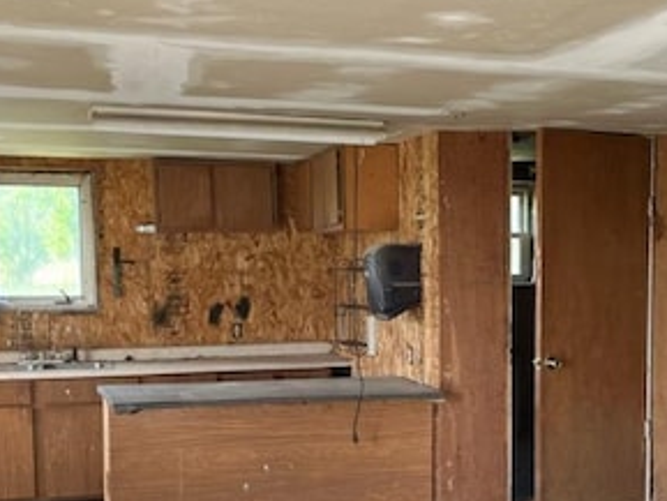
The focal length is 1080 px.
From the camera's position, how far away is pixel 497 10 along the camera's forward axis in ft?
8.26

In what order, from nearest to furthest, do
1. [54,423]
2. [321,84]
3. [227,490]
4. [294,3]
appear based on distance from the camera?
[294,3], [321,84], [227,490], [54,423]

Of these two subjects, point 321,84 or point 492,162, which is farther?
point 492,162

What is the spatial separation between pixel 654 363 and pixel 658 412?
0.24 metres

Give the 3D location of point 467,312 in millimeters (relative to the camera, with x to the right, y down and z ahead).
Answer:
(611, 283, 4925)

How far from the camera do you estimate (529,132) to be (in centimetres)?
503

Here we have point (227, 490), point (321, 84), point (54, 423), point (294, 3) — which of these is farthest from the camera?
point (54, 423)

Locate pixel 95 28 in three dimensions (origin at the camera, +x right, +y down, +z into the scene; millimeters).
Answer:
(-579, -544, 2887)

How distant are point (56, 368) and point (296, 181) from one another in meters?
1.76

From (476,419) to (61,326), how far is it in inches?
118

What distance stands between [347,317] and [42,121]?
2.51 metres

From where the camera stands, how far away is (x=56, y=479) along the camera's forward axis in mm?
6260

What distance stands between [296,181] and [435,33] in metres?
3.93

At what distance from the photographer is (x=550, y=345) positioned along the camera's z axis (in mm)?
4793

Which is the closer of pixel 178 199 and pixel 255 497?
pixel 255 497

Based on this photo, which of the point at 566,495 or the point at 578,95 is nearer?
the point at 578,95

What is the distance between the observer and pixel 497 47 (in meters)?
2.97

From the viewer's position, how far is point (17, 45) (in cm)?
312

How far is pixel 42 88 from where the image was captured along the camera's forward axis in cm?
397

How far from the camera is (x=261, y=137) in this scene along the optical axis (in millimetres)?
5000

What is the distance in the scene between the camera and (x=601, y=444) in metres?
4.90

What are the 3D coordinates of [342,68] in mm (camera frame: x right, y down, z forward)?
(36, -545, 3369)

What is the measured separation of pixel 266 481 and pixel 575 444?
1.41 m
